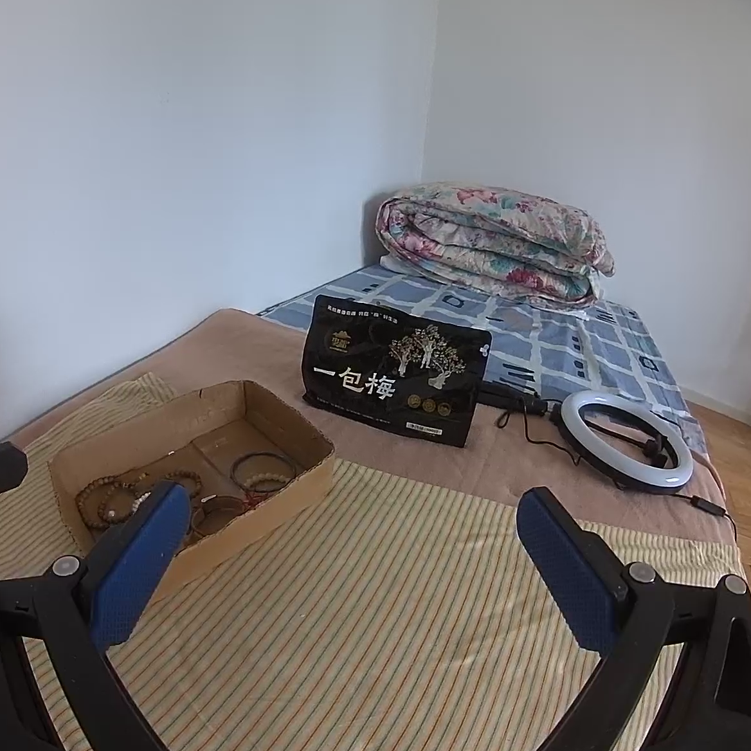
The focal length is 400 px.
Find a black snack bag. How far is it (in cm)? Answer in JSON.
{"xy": [384, 367], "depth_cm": 50.8}
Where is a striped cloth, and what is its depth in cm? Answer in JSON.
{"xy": [391, 623], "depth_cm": 27.8}
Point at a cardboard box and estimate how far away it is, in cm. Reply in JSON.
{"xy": [202, 431], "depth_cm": 45.1}
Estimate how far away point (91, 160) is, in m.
0.413
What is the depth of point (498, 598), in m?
0.298
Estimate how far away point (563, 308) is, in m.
1.078
